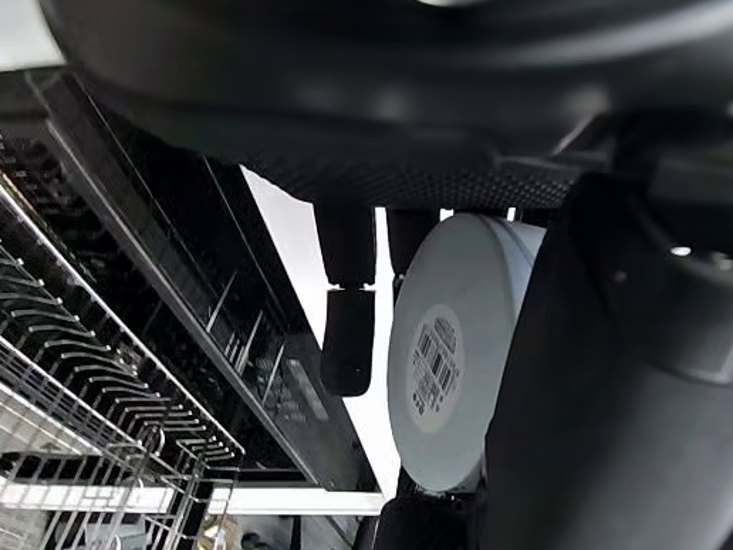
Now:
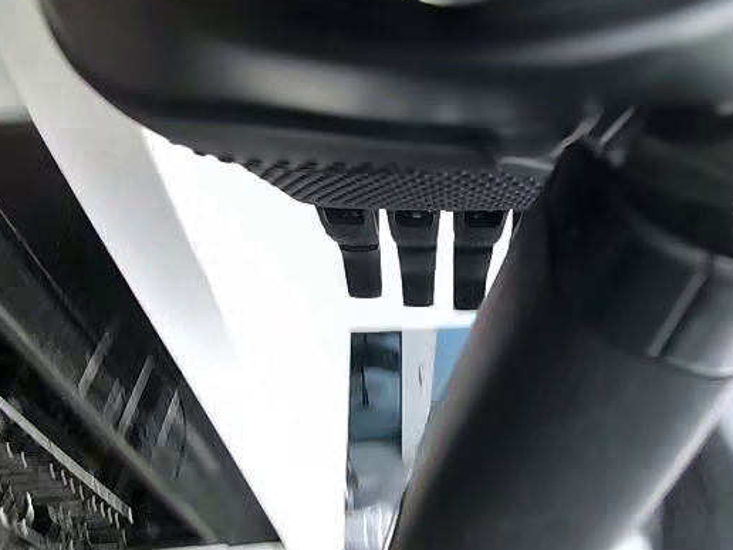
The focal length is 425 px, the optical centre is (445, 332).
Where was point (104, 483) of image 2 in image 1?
[223, 421]
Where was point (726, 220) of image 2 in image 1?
on the gripper
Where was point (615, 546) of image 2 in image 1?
moved
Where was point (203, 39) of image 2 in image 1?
on the gripper
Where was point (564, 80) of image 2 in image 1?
on the gripper
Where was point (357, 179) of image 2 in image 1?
on the gripper
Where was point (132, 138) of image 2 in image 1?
hidden
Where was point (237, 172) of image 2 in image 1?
hidden
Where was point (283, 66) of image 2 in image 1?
moved
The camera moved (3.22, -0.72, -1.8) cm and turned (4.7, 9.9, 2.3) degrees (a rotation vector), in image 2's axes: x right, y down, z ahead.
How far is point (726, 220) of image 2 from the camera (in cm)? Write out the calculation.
Match in image 1: it moves with the camera, so can't triangulate
Depth by eye ~ 4.7 cm
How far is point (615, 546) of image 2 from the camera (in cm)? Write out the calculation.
Match in image 1: it moved, so can't triangulate
Depth by eye ~ 7.3 cm
